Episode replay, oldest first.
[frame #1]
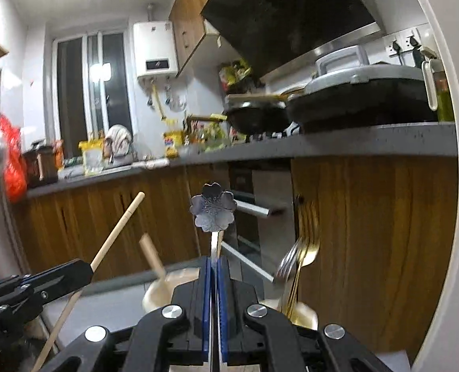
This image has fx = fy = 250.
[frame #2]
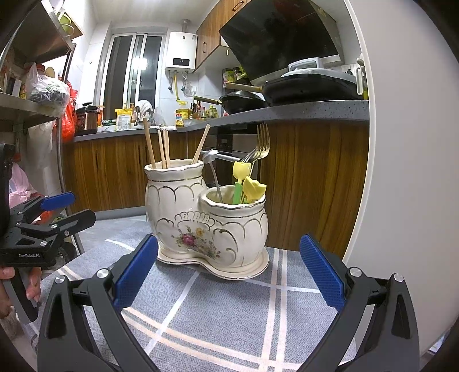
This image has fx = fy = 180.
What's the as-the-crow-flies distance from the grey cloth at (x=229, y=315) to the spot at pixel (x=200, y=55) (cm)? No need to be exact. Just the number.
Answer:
216
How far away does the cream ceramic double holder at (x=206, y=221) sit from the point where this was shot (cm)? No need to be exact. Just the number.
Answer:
20
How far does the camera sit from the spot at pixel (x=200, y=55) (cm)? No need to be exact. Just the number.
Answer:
155
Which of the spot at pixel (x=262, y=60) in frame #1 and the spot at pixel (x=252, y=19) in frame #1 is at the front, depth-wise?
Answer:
spot at pixel (x=252, y=19) in frame #1
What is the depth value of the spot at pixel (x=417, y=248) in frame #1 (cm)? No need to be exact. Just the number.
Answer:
29
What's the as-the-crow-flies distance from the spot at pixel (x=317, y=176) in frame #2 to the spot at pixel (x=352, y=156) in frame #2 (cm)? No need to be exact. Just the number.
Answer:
11
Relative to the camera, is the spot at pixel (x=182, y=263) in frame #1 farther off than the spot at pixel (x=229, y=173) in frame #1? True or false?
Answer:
True
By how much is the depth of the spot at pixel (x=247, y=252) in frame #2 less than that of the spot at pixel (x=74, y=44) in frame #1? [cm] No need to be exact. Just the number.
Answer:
151
